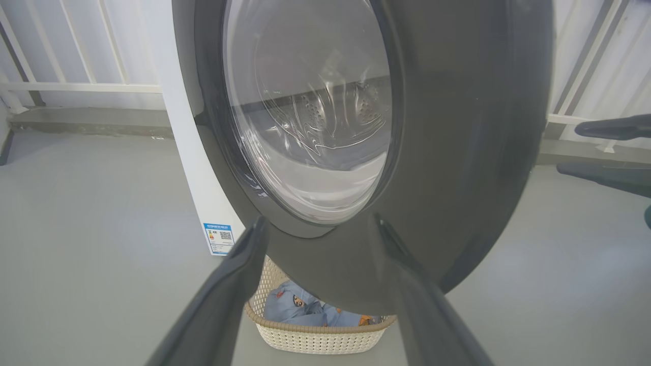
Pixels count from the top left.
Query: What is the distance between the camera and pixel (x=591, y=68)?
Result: About 1.117 meters.
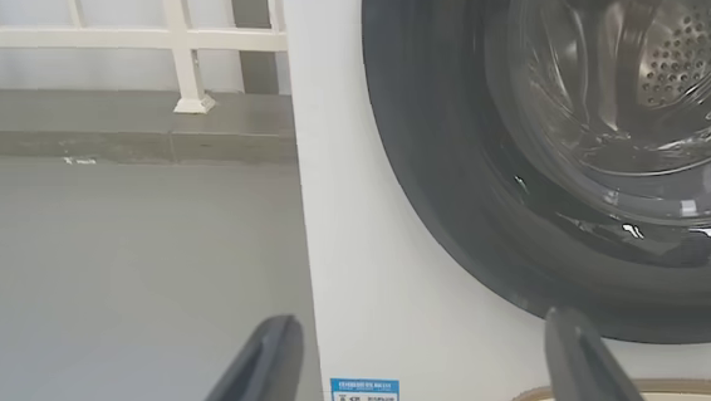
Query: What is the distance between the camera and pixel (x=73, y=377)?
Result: About 0.784 meters.
